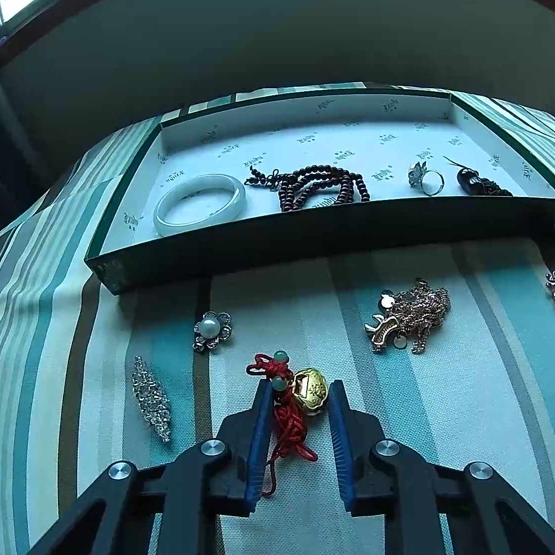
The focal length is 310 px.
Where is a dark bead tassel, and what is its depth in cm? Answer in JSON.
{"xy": [475, 184], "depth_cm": 18.3}
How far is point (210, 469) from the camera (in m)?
0.07
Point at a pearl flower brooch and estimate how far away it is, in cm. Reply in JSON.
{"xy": [212, 330], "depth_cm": 14.3}
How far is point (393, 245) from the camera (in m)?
0.17
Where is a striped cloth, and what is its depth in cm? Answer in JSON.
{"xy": [475, 421], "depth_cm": 11.4}
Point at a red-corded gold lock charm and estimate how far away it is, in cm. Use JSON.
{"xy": [309, 391], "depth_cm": 11.7}
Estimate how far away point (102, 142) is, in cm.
39.5
